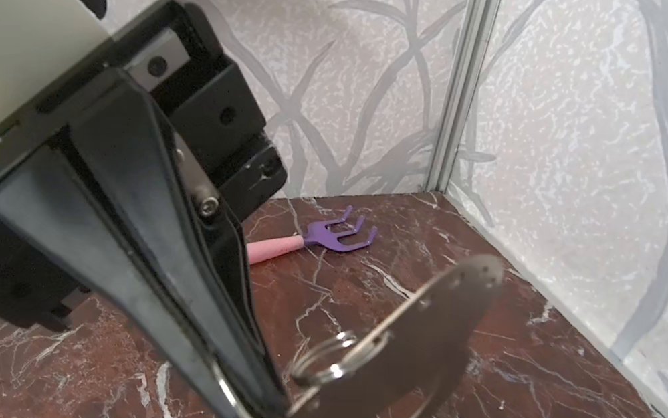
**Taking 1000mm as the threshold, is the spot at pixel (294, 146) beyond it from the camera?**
No

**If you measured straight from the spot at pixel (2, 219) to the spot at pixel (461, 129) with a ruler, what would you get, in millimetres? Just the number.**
790

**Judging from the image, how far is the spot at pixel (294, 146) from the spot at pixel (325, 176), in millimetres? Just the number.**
84

